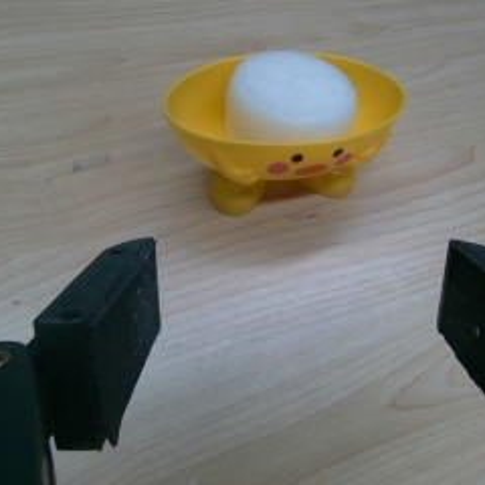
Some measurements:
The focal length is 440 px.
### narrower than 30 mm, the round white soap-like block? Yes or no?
No

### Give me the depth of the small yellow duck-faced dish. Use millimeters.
About 206 mm

